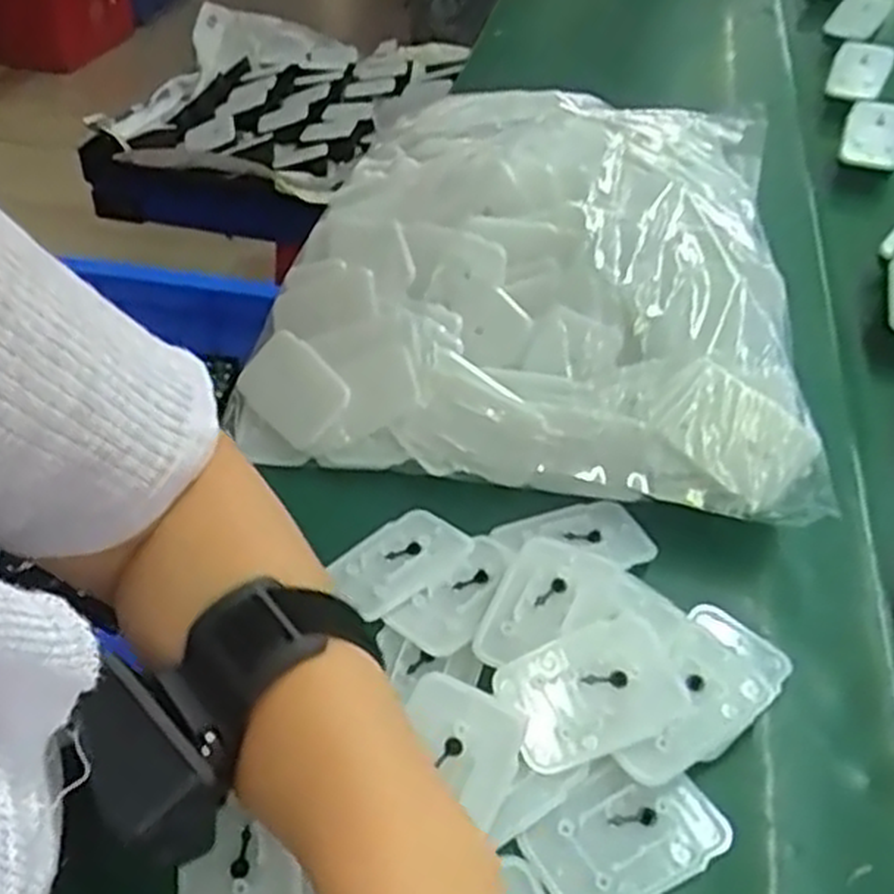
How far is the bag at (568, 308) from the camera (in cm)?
50.0
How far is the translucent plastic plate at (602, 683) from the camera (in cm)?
33.6
